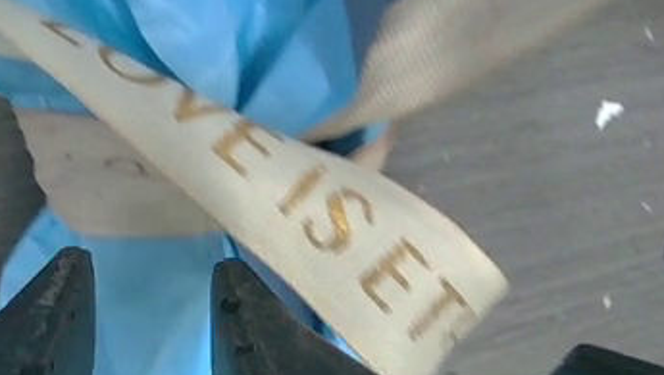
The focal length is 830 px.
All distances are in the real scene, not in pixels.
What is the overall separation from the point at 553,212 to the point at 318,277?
6.56 inches

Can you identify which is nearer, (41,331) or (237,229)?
(41,331)

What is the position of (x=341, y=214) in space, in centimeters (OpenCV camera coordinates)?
(0.1, 0.4, 12.2)

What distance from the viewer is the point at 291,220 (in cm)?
12.0

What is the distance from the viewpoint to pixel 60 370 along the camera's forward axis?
0.10 metres

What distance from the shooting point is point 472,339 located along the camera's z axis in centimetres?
26.9

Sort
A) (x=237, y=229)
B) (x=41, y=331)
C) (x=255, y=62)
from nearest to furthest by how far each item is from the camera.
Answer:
(x=41, y=331) < (x=237, y=229) < (x=255, y=62)

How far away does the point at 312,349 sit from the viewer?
0.326 feet

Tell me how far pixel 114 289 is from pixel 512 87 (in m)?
0.15

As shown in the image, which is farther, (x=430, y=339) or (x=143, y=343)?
(x=143, y=343)

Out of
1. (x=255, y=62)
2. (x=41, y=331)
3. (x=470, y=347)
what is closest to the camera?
(x=41, y=331)

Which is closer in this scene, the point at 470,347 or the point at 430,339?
the point at 430,339

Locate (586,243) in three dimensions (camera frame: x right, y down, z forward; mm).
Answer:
(78, 18, 284)

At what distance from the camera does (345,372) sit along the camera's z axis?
0.09m

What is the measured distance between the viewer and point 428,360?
132mm

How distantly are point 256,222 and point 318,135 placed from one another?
0.100 feet

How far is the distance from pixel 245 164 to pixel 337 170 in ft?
0.05

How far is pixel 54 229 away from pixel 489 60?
0.281 ft

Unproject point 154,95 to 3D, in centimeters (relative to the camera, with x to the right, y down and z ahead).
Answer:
(-2.5, -1.3, 11.7)

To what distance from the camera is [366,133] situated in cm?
15.3

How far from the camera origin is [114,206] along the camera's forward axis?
14.8 centimetres

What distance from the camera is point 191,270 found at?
0.497ft

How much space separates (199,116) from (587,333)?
209 millimetres
